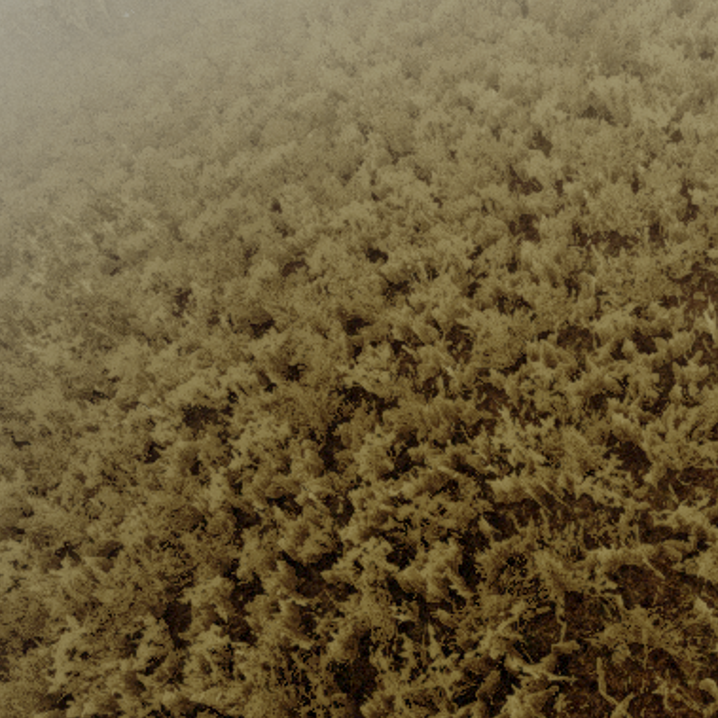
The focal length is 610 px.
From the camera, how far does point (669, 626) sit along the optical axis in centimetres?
386

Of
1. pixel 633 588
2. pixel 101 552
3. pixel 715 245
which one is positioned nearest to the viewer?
pixel 633 588

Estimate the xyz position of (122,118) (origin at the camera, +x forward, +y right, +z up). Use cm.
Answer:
(1360, -513, 537)

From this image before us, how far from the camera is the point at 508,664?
14.1ft

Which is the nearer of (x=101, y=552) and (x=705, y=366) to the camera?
(x=705, y=366)

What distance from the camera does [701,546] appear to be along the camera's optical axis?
427cm

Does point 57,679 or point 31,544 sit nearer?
point 57,679

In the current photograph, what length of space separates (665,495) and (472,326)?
7.47ft

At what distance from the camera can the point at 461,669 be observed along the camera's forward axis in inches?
165

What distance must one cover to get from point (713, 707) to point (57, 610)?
539cm

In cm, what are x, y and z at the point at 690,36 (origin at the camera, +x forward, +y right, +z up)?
(693, 425, 413)

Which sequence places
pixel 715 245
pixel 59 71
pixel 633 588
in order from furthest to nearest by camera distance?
pixel 59 71 → pixel 715 245 → pixel 633 588

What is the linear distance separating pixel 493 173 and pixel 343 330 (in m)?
2.60

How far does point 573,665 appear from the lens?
14.1 ft

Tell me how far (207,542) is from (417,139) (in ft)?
18.6

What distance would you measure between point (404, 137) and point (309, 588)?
6178 millimetres

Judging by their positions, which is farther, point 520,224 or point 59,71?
point 59,71

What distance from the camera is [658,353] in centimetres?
493

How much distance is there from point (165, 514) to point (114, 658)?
1.34 m

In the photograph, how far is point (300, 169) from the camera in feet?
29.9

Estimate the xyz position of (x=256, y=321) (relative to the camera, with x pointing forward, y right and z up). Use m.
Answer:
(7.98, -1.26, 0.53)

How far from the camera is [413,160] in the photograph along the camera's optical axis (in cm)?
856

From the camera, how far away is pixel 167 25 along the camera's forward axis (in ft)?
54.9
